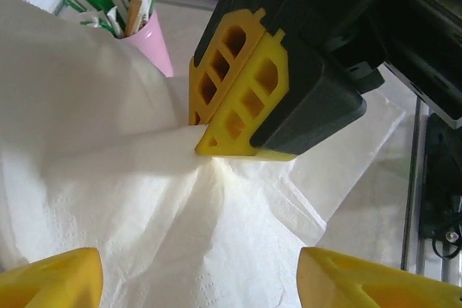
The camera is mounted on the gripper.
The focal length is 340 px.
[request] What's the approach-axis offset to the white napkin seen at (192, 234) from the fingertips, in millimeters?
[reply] I'd say 44 millimeters.
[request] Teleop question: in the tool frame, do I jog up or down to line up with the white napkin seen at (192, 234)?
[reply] The gripper should go down.
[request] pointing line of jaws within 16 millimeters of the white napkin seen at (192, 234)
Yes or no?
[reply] No.
